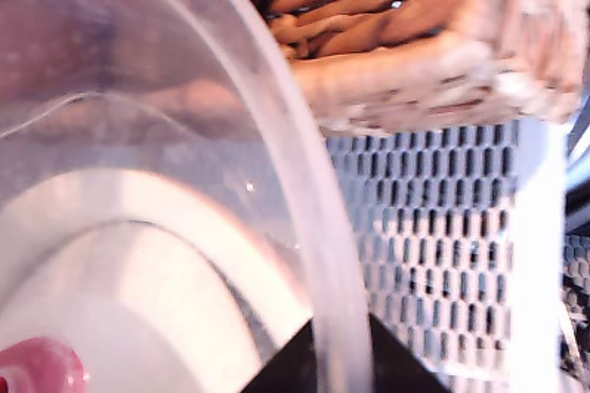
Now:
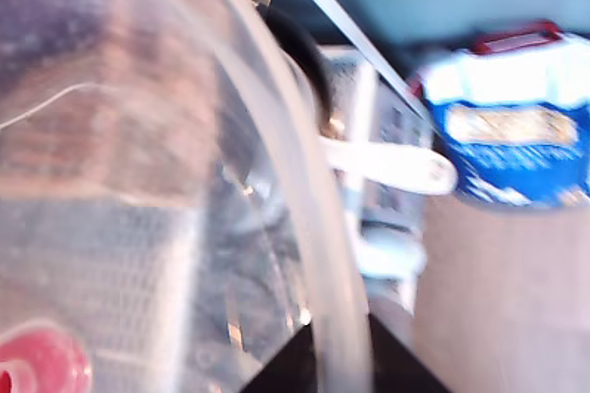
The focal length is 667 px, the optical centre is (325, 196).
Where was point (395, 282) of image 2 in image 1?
out of view
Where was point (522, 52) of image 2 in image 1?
out of view
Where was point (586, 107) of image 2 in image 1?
out of view
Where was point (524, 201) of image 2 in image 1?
out of view
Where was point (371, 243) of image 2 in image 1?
out of view
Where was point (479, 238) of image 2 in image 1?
out of view
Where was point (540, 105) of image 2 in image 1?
out of view
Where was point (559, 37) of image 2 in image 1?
out of view
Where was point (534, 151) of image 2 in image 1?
out of view
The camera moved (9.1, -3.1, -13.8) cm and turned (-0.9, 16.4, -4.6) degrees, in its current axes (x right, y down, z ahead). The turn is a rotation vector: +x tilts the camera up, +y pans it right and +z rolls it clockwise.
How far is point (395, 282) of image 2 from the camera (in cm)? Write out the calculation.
In image 1: out of view, so can't triangulate
Estimated depth ≈ 95.4 cm
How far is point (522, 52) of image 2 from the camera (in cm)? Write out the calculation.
In image 1: out of view, so can't triangulate
Estimated depth ≈ 76.8 cm
